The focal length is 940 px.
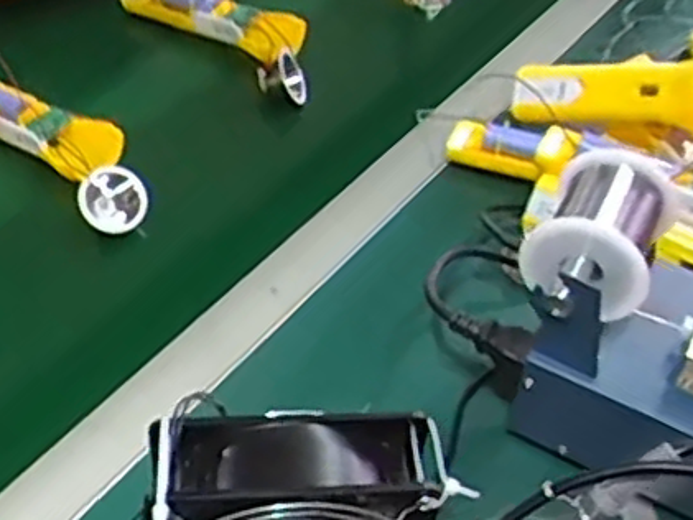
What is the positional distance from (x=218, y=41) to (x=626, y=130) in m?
0.340

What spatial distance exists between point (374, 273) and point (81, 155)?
219 millimetres

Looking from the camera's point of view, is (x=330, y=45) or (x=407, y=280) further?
(x=330, y=45)

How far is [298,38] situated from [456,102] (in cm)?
15.5

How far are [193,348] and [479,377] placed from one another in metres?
0.173

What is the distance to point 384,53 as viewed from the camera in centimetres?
123.2

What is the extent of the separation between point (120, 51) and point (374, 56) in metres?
0.447

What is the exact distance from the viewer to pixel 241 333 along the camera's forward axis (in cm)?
58.8

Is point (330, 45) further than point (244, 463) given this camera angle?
Yes

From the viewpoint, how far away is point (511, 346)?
1.674 feet

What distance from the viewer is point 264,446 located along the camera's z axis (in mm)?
396

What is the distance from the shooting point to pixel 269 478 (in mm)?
395

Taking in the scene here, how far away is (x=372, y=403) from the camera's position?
60.4 cm

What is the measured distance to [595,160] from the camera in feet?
1.620

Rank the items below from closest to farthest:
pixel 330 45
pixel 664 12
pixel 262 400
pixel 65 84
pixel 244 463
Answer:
pixel 244 463, pixel 262 400, pixel 664 12, pixel 65 84, pixel 330 45

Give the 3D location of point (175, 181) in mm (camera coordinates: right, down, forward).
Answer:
(-175, -80, 961)

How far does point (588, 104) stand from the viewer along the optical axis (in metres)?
0.658

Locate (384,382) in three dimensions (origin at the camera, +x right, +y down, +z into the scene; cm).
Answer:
(2.5, 8.0, 61.3)

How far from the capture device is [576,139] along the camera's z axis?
1.989 ft

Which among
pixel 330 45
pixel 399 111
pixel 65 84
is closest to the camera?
pixel 65 84

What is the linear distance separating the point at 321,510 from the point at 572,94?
0.411 metres

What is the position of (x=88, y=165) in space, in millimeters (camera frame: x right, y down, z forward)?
(-177, -65, 643)
